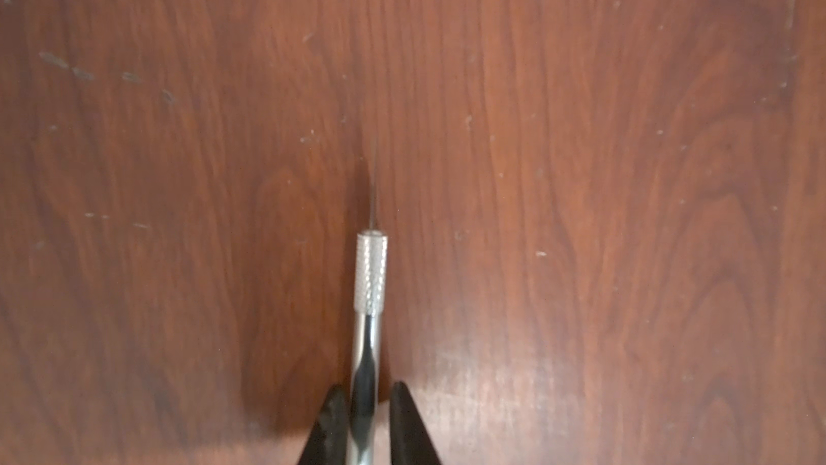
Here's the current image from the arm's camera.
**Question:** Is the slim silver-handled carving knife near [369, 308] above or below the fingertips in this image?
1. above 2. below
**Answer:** 1.

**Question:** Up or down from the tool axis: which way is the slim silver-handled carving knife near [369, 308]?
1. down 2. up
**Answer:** 2.

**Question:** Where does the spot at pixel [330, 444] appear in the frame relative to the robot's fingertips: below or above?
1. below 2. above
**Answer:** 1.

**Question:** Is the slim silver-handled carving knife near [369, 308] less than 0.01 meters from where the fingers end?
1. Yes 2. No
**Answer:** 2.

